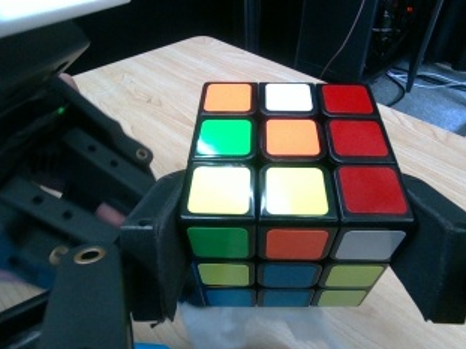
Prompt: Can you estimate how wide the cube actually is? Tell me briefly.
Response: 5.1 centimetres

Prompt: Compute the depth of the wipe in camera coordinates. Tell me briefly.
Response: Depth: 20.2 centimetres.

Prompt: How far off is the wipe at column 259, row 331 from the cube at column 289, row 186? Tell me briefly.
Response: I get 15.8 centimetres.

